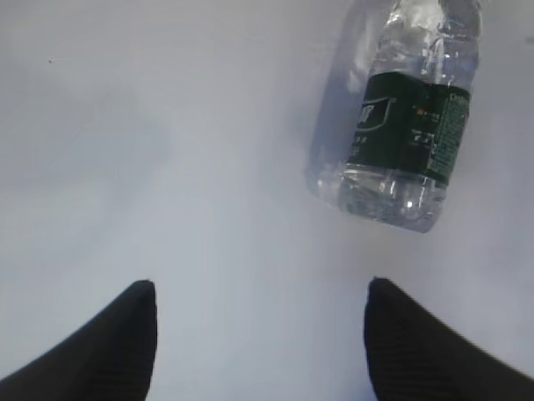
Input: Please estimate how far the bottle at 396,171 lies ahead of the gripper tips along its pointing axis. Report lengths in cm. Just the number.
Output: 12.6
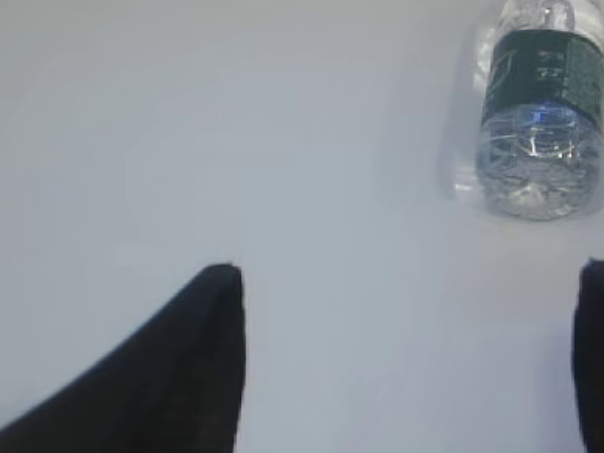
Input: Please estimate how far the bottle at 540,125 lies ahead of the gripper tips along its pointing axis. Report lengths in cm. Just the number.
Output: 23.0
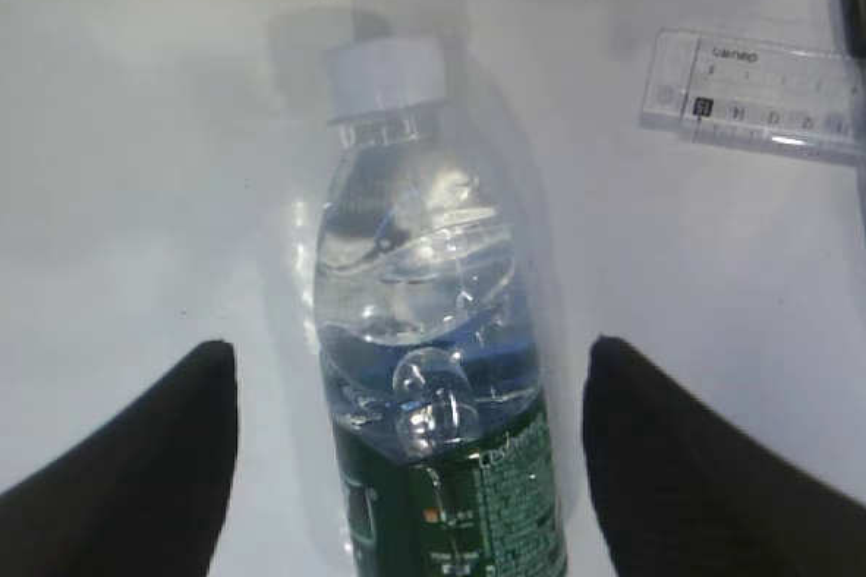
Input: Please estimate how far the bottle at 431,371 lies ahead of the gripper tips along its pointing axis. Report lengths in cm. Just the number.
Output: 4.6
